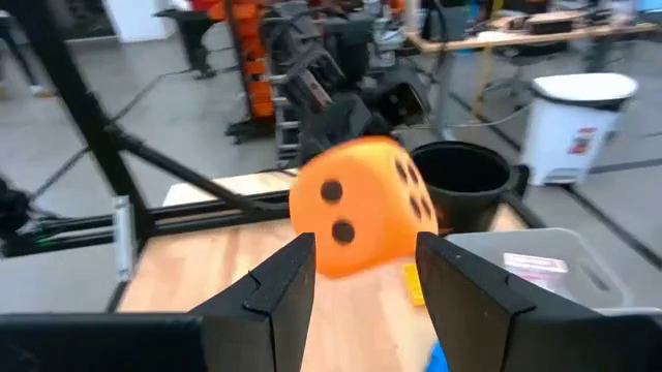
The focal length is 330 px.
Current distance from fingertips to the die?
around 3.9 in
